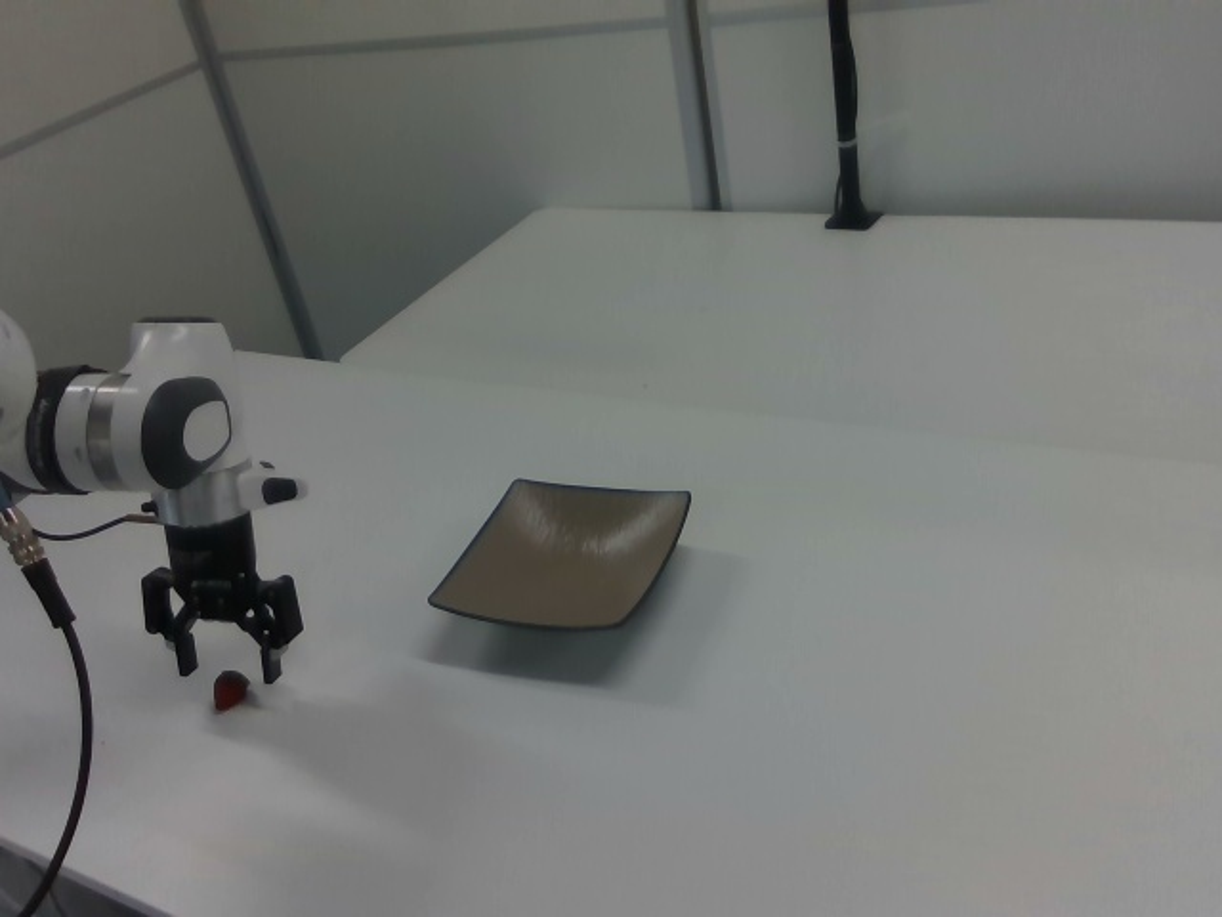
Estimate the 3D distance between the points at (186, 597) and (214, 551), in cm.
7.8
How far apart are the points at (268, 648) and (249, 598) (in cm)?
5.0
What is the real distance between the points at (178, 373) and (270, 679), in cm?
31.4
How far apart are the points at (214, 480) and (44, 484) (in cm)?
13.6
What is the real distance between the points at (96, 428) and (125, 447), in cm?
2.7
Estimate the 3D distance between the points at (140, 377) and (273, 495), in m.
0.179
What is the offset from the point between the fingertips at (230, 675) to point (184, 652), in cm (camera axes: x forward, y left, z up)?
-0.3, 4.3, 2.3
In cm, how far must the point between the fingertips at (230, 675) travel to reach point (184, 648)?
5.0
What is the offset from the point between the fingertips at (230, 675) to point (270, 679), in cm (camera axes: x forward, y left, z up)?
-2.3, -4.5, 0.1
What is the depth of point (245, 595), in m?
1.065
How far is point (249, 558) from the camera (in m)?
1.065
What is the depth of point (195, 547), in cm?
103.1
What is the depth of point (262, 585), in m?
1.065
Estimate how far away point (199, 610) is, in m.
1.083
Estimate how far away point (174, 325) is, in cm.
96.9
